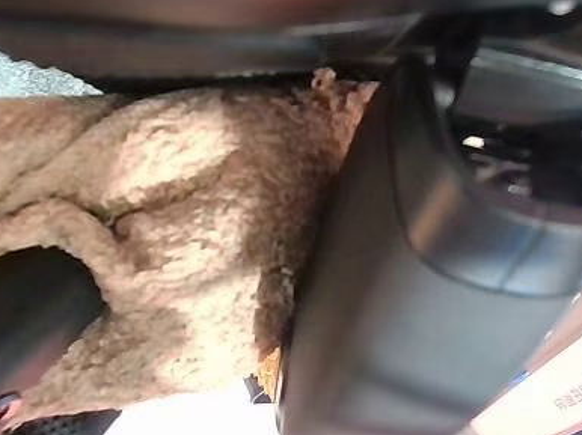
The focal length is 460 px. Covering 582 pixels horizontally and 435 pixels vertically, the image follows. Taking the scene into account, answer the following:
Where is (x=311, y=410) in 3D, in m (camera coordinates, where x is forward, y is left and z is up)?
(0.087, -0.004, -0.037)

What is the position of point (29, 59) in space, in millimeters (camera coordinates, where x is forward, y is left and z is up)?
(62, 37, 22)

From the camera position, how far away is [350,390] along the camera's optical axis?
80 millimetres

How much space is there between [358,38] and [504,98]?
0.02 meters

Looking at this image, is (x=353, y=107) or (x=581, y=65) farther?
(x=353, y=107)

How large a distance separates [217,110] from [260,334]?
4.5 centimetres

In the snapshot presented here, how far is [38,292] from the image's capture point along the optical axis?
73 mm

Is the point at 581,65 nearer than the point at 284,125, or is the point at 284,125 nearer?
the point at 581,65

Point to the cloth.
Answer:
(137, 217)

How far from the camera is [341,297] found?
73 mm

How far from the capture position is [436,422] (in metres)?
0.08

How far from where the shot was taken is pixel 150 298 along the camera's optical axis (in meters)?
0.08

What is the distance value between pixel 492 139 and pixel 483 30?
0.043 ft

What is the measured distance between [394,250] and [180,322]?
0.142 ft

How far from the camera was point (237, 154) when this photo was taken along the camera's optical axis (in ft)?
0.25

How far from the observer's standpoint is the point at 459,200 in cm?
5.5

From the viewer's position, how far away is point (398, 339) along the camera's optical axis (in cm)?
6.9
